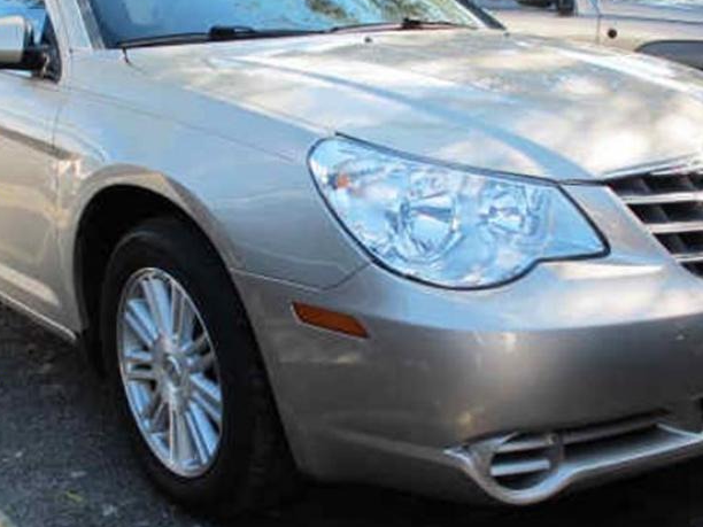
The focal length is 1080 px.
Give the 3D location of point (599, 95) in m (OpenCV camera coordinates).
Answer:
(0.66, -0.45, 2.91)

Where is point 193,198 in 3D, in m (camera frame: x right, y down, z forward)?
(-0.40, -0.16, 2.72)

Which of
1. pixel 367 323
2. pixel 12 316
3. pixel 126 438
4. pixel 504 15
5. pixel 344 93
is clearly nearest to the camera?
pixel 367 323

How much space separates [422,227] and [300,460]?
0.66 meters

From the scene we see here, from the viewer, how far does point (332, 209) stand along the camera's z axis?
7.95ft

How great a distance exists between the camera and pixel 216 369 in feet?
9.05

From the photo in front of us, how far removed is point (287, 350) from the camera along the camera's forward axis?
2.51m

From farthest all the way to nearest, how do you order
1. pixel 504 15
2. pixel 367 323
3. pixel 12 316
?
pixel 504 15, pixel 12 316, pixel 367 323

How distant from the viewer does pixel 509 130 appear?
102 inches

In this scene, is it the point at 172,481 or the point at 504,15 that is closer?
the point at 172,481

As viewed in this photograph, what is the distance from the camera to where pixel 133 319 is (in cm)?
313

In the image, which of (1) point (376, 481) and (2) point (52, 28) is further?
(2) point (52, 28)

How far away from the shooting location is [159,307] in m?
3.00

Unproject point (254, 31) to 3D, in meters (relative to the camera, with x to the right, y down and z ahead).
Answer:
(-0.32, -0.76, 3.51)

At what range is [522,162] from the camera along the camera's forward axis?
8.10 ft

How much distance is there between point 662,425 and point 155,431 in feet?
4.66

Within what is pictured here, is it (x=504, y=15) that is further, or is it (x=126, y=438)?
(x=504, y=15)

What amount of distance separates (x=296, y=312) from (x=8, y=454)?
1.49m

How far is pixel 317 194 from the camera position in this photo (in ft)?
8.05

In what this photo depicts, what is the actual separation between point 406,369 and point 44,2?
2072mm

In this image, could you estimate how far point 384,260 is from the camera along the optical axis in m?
2.34

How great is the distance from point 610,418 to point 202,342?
42.8 inches

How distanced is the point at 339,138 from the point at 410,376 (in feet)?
1.95
